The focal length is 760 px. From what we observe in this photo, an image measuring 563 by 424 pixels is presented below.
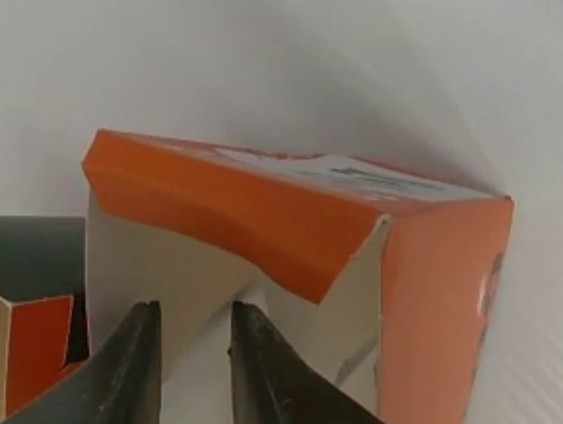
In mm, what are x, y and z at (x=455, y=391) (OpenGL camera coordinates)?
(46, -48, -206)

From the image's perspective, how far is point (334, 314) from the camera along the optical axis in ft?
0.387

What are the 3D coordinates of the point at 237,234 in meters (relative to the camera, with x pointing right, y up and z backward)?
(-0.007, -0.003, -0.116)

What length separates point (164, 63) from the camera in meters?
0.276

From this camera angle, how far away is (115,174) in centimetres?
12.5

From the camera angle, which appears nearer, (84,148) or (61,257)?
(61,257)

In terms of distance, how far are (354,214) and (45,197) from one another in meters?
0.212

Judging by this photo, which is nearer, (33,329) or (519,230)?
(33,329)

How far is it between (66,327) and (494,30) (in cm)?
15.5

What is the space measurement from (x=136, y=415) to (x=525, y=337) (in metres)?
0.160

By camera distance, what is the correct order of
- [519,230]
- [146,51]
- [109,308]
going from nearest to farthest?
[109,308] → [519,230] → [146,51]

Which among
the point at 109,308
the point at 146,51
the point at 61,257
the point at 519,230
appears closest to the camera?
the point at 109,308

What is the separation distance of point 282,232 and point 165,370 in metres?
0.048

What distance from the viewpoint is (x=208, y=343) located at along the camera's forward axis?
0.141 m

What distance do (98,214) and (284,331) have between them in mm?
38

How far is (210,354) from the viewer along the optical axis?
145 millimetres

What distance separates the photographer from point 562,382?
0.746ft

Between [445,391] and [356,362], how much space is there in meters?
0.074

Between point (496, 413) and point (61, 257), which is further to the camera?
point (496, 413)

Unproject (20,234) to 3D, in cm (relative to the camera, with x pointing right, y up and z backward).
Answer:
(-6.2, -0.5, -17.4)

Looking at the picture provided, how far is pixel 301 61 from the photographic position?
0.257 m

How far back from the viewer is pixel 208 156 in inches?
4.99

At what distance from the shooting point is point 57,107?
29.4 cm
